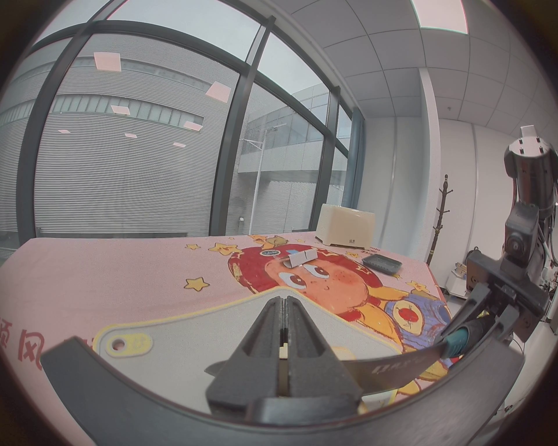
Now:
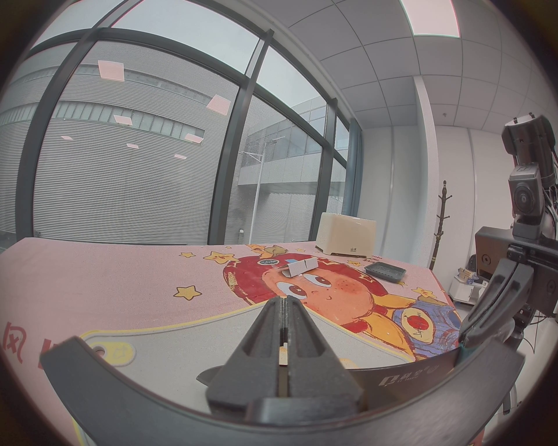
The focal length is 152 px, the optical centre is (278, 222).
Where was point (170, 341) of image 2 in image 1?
[184, 331]
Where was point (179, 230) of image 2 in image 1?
[180, 219]
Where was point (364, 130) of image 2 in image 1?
[367, 119]
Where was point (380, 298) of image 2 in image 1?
[374, 289]
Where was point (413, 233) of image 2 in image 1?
[411, 225]
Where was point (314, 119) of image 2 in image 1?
[316, 106]
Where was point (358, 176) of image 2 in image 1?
[360, 166]
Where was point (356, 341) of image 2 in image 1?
[349, 329]
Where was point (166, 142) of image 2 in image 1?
[164, 130]
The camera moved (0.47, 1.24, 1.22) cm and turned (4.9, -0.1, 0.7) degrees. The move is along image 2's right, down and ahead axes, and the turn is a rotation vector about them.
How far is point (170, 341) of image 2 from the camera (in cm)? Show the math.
Match in image 1: (184, 331)
Lens distortion: too large to triangulate
Depth ≈ 9.3 cm
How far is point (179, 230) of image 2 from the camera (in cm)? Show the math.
Match in image 1: (180, 219)
Lens distortion: too large to triangulate
Depth ≈ 98.2 cm
